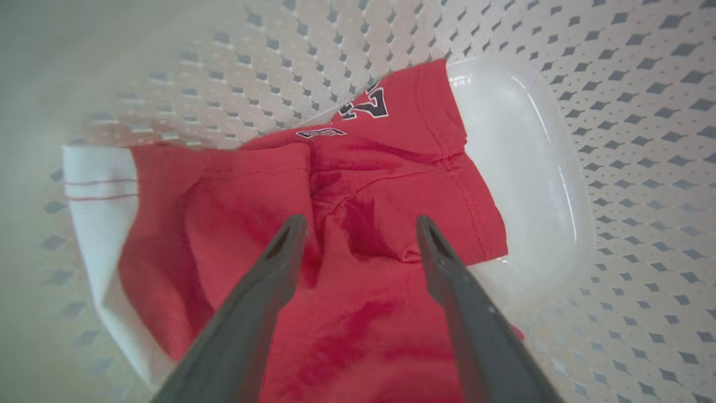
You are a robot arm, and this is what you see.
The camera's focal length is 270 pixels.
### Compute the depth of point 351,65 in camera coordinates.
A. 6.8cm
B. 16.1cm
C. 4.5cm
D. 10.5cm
B.

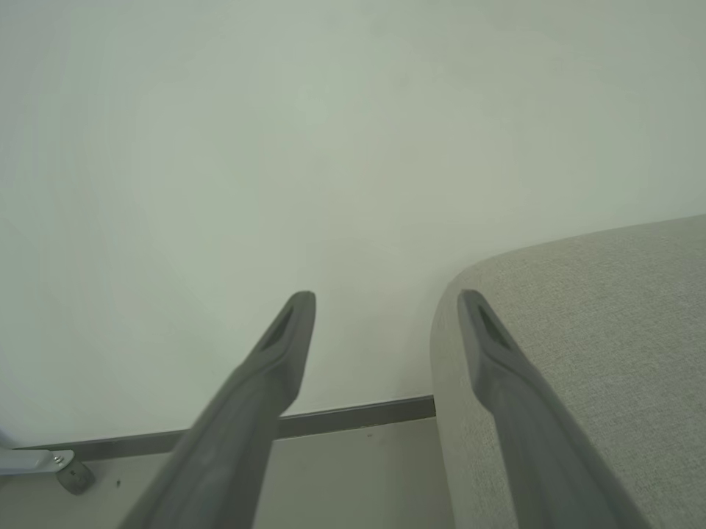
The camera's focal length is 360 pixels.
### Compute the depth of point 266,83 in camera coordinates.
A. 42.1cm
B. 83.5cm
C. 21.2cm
A.

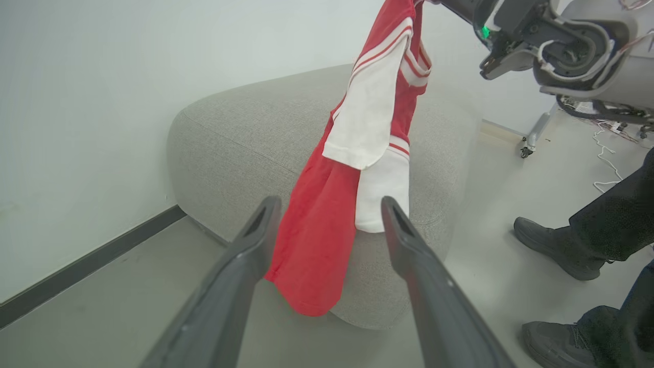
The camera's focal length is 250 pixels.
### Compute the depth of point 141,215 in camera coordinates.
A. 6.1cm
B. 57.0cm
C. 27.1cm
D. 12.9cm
B.

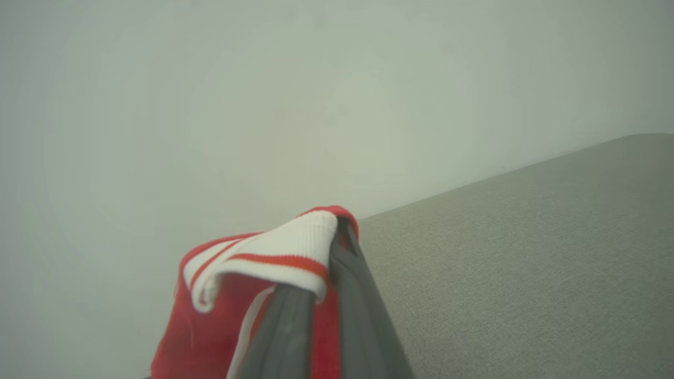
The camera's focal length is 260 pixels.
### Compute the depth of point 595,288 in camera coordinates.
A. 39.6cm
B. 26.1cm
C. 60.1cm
B.

